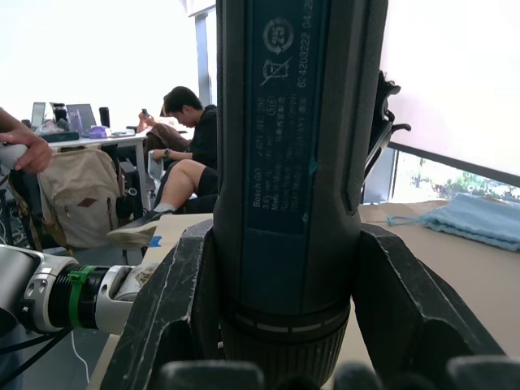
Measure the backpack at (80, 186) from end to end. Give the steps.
True span ~ 38.8 cm
Opposite edges: (76, 150), (87, 247)
Span in pixels = sqrt((87 - 76)**2 + (247 - 150)**2) = 98 px
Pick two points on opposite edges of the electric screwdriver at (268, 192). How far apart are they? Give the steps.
True span ~ 3.2 cm
Opposite edges: (219, 192), (359, 194)
Span in pixels = sqrt((359 - 219)**2 + (194 - 192)**2) = 140 px
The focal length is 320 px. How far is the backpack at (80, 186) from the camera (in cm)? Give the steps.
Depth = focal length * true span / span in pixels = 320 * 38.8 / 98 = 126.7 cm
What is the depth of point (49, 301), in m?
0.276
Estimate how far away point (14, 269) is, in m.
0.278
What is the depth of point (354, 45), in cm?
6.0
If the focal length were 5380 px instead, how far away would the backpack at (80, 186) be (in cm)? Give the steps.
Depth = focal length * true span / span in pixels = 5380 * 38.8 / 98 = 2130.0 cm
